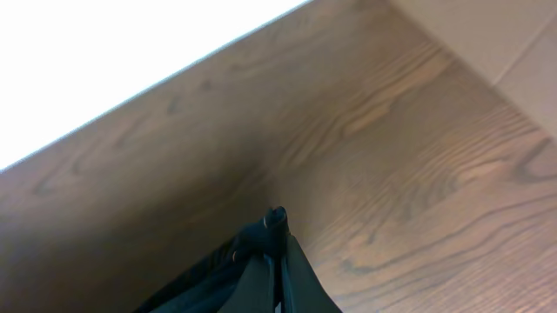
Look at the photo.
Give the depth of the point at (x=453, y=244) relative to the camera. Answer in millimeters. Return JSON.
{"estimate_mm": 425}
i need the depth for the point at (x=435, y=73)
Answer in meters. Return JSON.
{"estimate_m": 0.536}
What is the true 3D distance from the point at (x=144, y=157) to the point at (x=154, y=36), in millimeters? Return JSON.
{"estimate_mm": 242}
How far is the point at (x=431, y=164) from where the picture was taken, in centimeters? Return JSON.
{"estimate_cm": 47.5}
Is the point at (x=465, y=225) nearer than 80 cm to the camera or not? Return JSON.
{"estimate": true}
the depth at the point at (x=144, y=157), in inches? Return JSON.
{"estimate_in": 22.8}
